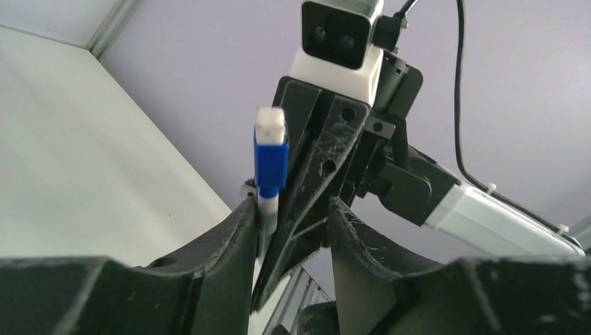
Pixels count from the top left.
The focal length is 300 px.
How far away from the viewer does the surface at column 509, row 44 sit?
=> The surface at column 509, row 44 sits about 21.7 inches away.
hey which is further back, the surface at column 198, row 231 or the surface at column 426, row 204
=> The more distant is the surface at column 198, row 231.
distance camera the surface at column 349, row 65
=> Around 7.3 inches.
